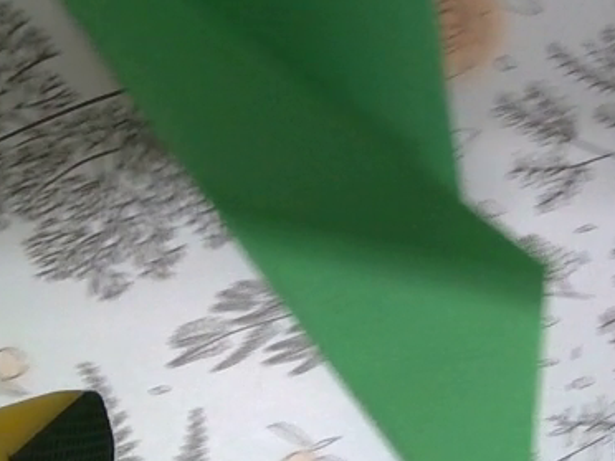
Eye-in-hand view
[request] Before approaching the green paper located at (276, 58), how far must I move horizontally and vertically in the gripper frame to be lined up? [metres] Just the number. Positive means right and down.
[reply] (-0.019, -0.034)
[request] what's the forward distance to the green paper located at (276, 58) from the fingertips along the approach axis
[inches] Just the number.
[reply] 2.9
